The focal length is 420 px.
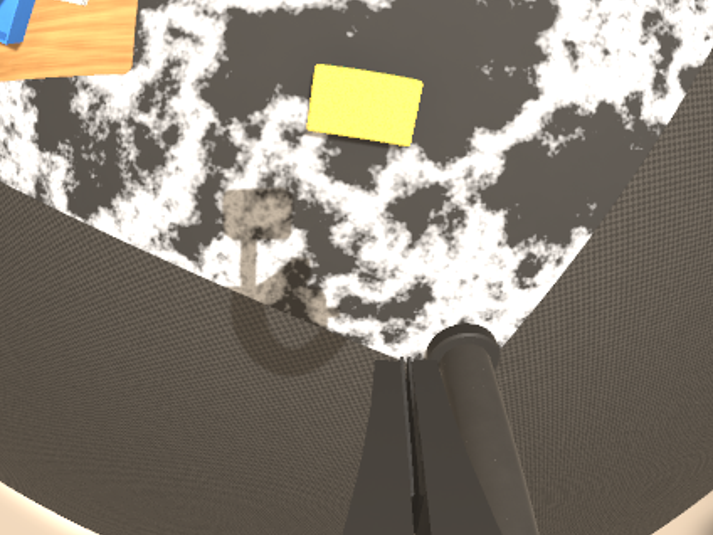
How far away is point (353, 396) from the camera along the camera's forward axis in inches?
69.93

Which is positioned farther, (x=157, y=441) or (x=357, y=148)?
(x=157, y=441)

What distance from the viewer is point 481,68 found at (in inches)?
13.39

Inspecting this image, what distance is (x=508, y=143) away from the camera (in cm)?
37.3

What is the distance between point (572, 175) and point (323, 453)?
1962 mm

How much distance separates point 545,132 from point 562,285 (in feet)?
4.146

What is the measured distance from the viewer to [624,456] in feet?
6.630

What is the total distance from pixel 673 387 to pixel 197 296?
2371 millimetres

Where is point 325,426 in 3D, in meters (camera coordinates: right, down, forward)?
(-0.150, 0.750, 1.888)

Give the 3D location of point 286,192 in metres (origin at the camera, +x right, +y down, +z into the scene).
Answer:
(-0.069, -0.074, 0.408)

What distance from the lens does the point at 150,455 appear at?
213.4 centimetres

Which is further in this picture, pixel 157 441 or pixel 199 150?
pixel 157 441

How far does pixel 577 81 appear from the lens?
0.336 metres

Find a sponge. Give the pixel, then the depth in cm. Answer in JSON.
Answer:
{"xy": [364, 105], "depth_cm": 33.6}

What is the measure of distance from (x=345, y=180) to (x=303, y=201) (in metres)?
0.047

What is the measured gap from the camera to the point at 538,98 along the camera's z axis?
34.9 cm

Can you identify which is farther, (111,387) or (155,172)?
(111,387)

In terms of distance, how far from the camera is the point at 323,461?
2.037 metres
